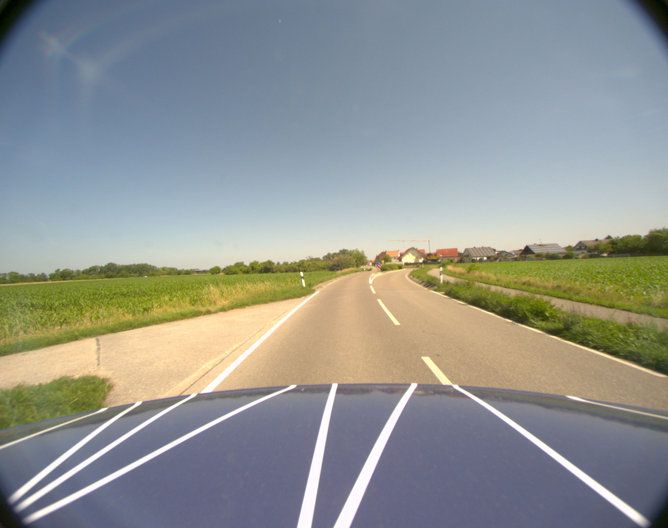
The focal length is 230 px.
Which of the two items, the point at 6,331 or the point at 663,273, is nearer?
the point at 6,331

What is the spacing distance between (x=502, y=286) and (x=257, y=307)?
1329cm

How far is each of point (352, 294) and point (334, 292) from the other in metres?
1.31

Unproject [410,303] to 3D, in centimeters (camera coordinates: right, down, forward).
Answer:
(293, 144, 909)

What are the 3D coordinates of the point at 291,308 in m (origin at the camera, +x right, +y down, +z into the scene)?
(-1.67, 1.61, 8.97)

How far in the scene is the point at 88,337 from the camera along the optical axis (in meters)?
5.39

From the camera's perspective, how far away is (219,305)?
9.31 metres

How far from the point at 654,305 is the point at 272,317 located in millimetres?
11813

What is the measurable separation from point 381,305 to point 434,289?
5645mm

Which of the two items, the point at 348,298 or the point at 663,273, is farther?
the point at 663,273

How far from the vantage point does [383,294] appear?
38.1 ft

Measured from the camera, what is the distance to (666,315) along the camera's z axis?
6405mm

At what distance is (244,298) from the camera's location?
1062cm

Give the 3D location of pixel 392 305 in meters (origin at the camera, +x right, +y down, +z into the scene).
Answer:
(2.15, 1.45, 8.84)

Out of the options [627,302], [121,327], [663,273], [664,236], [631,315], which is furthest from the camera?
[664,236]

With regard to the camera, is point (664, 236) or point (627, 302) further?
point (664, 236)

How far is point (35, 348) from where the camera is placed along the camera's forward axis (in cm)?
492

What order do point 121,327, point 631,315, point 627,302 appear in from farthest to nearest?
point 627,302 → point 631,315 → point 121,327

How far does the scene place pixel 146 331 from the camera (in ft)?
20.0

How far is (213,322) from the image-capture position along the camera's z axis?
22.9 feet

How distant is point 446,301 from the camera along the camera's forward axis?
9.50 m

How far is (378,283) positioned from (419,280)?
10.1 ft

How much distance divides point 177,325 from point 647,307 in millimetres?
14298
